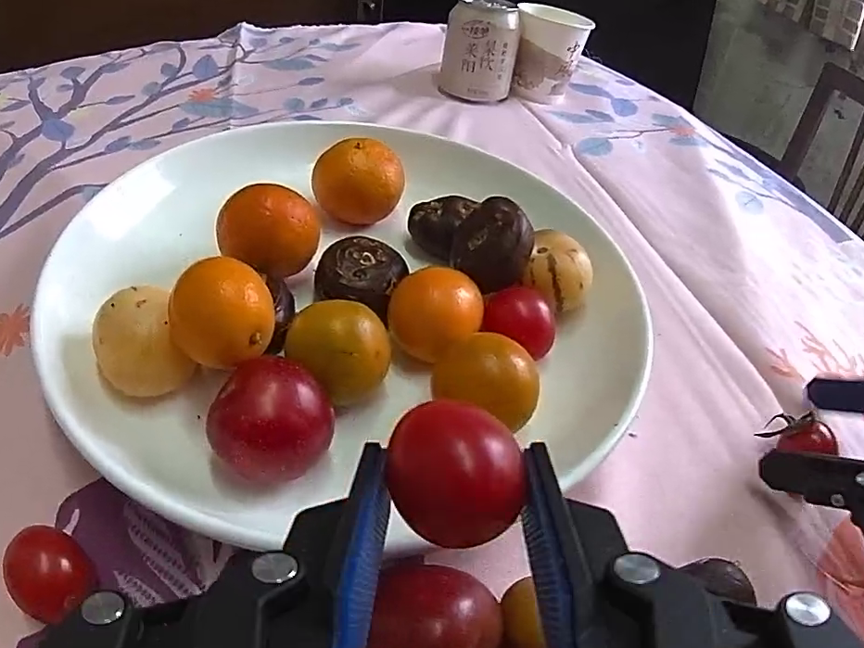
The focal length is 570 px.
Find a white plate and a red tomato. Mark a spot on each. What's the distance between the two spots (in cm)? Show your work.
White plate: at (580, 397), depth ≈ 21.6 cm
Red tomato: at (455, 472), depth ≈ 10.5 cm
Difference across the image ≈ 4.9 cm
Depth difference = 21.6 - 10.5 = 11.1 cm
Distance = sqrt(difference across the image^2 + depth difference^2) = sqrt(4.9^2 + 11.1^2) = 12.1 cm
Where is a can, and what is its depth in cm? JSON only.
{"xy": [480, 45], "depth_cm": 44.5}
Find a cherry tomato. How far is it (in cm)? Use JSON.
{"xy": [46, 573], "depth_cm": 12.0}
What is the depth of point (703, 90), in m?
1.534
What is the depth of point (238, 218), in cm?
22.0
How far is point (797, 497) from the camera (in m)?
0.205
